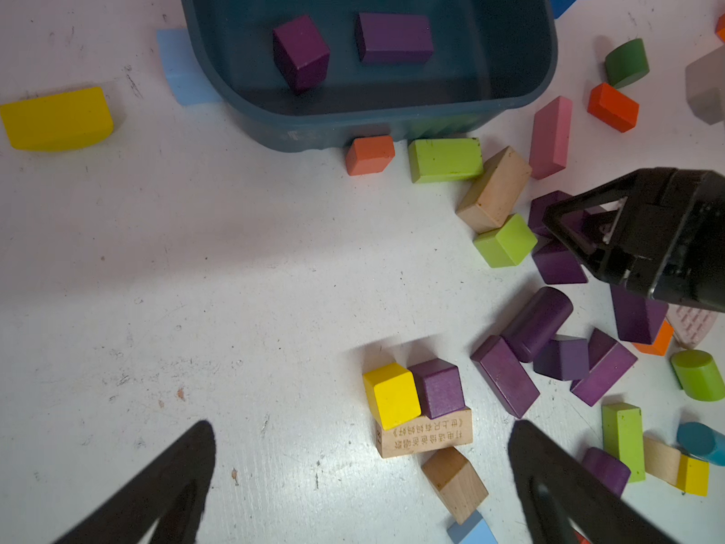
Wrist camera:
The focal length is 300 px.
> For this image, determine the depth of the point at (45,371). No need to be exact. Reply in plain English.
7 in from the camera.
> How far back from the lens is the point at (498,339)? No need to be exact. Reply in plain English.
Somewhere near 10 in.
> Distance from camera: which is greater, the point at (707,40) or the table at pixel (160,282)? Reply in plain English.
The point at (707,40) lies farther out.
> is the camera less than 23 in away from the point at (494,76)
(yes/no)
yes
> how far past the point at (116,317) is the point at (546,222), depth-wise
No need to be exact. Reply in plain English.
The point at (546,222) is farther by 2 in.
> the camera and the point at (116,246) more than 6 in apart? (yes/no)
yes
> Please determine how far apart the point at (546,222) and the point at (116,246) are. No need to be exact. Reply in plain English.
They're about 12 in apart.
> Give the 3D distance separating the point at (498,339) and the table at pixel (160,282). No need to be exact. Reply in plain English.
Roughly 10 in in a straight line.
